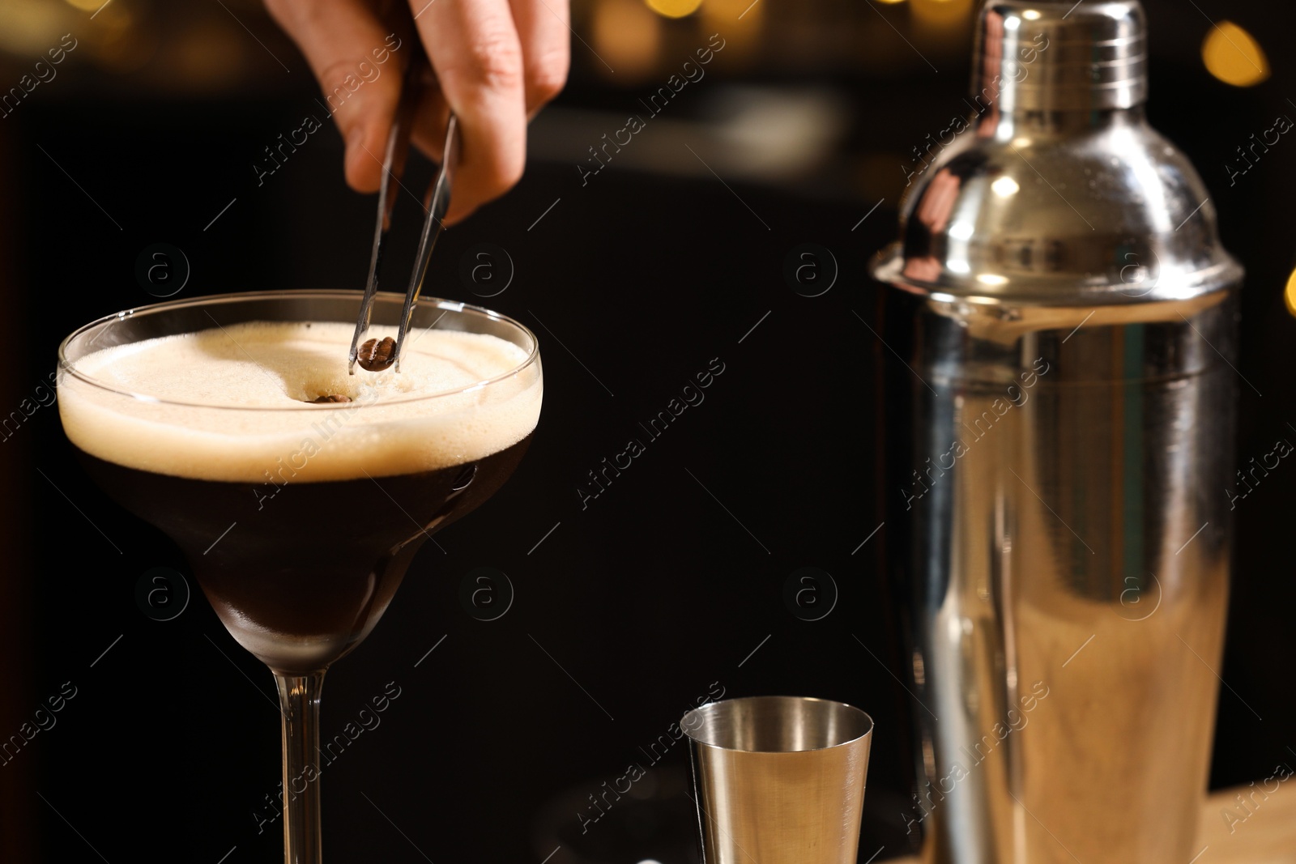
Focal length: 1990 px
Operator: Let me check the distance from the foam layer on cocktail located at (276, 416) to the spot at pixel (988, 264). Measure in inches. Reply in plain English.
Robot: Straight-line distance, the foam layer on cocktail located at (276, 416) to the spot at pixel (988, 264): 6.9in.
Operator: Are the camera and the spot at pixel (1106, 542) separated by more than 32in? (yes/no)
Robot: no
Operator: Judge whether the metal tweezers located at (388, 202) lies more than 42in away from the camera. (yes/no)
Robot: no
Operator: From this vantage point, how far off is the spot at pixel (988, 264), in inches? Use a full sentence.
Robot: From where the picture was taken, the spot at pixel (988, 264) is about 18.2in away.
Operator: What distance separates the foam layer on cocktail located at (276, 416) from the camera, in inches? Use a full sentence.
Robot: The distance from the camera to the foam layer on cocktail located at (276, 416) is 15.0in.
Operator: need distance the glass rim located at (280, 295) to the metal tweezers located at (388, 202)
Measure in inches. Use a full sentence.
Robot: Between the glass rim located at (280, 295) and the metal tweezers located at (388, 202), the distance is 1.4in.
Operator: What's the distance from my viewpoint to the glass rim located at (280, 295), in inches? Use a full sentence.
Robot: From the lens, the glass rim located at (280, 295) is about 17.8in away.
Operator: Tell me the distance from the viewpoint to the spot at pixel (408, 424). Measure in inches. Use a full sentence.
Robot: From the viewpoint of this photo, the spot at pixel (408, 424) is 15.4in away.
